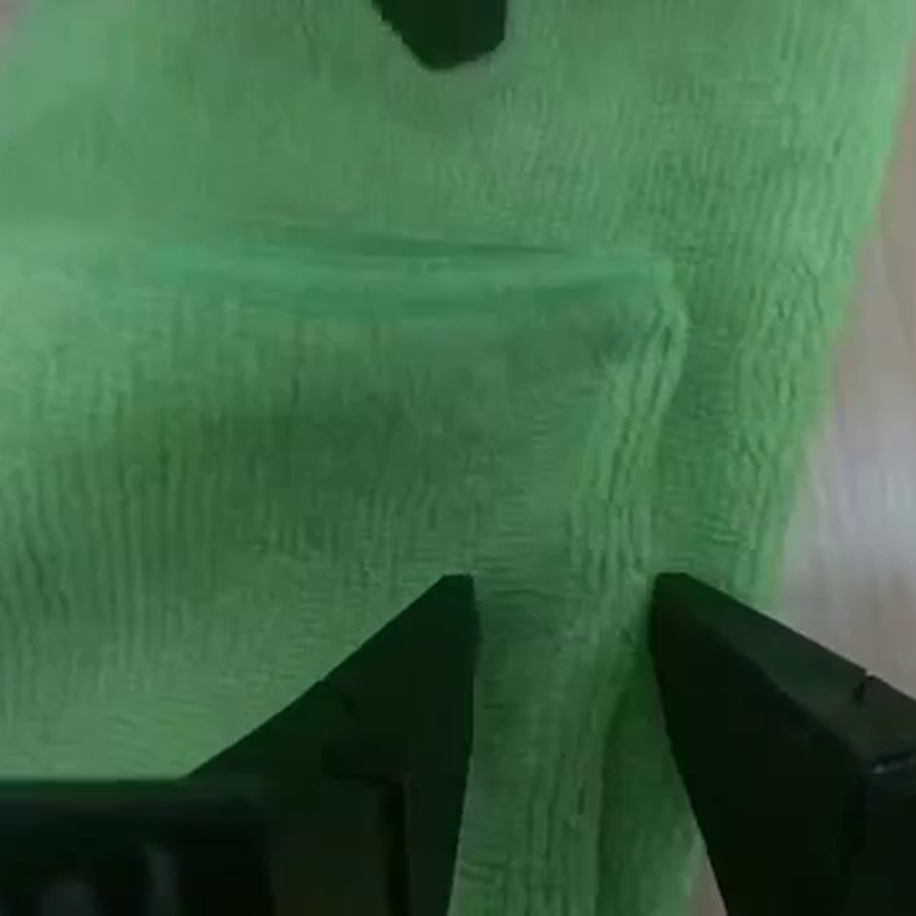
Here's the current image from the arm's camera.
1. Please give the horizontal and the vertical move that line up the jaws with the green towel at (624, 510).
Right by 0.8 cm; up by 1.1 cm
